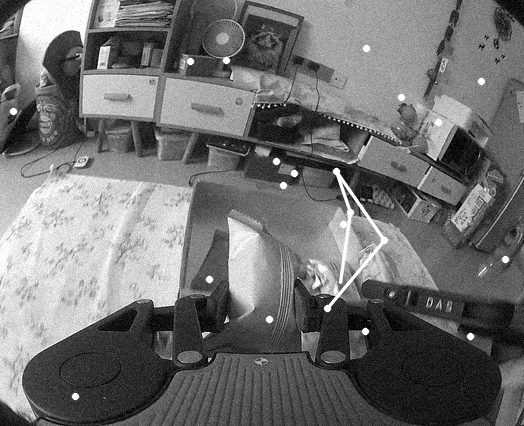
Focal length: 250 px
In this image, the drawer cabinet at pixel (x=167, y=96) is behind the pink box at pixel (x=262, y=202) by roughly 42.9 cm.
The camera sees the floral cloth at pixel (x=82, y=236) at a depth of 27.1 cm.
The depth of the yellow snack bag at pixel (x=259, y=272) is 12.5 cm.
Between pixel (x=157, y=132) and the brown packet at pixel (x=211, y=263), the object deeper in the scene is pixel (x=157, y=132).
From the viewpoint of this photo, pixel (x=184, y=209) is 37.1 cm away.
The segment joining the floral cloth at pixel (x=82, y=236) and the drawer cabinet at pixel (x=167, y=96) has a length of 78.0 cm.
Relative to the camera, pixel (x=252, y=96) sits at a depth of 87.8 cm.
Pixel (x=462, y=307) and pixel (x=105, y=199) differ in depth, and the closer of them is pixel (x=462, y=307).
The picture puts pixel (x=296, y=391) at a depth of 4.7 cm.
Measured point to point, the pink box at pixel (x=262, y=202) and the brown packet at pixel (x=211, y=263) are 14.6 cm apart.
